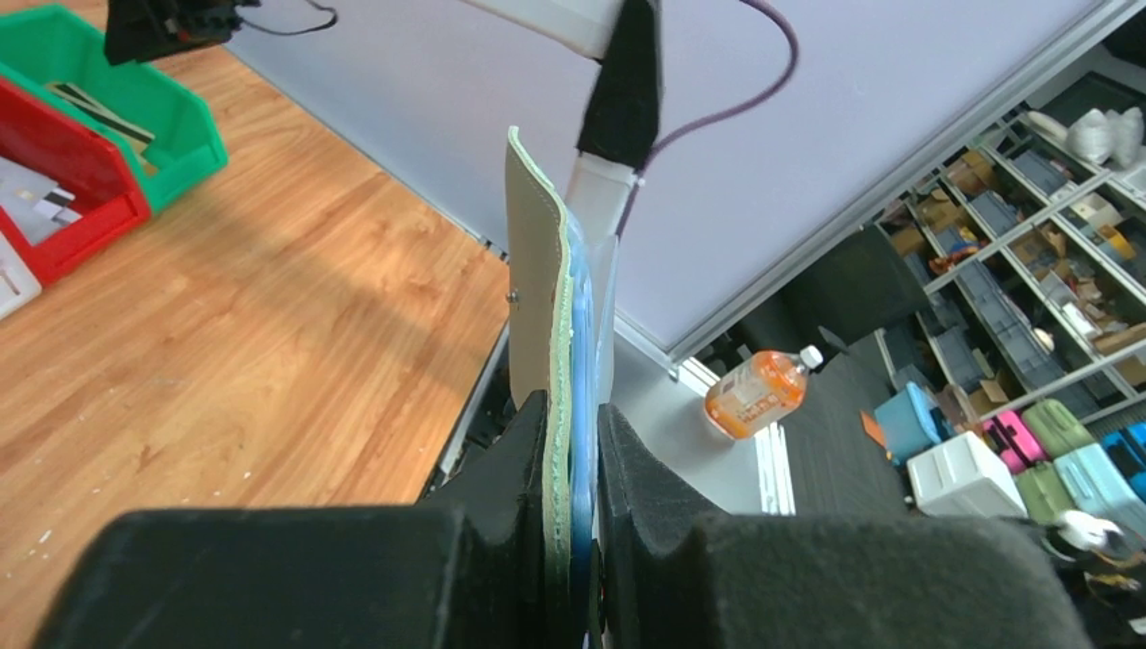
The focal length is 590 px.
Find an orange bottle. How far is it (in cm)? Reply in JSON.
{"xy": [761, 388], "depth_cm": 91.5}
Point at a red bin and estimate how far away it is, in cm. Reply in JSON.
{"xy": [49, 145], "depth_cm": 48.5}
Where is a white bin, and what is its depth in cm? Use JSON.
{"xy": [961, 476], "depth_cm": 314.5}
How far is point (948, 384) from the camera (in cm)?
413.1
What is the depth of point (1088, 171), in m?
4.32
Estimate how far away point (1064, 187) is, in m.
4.37
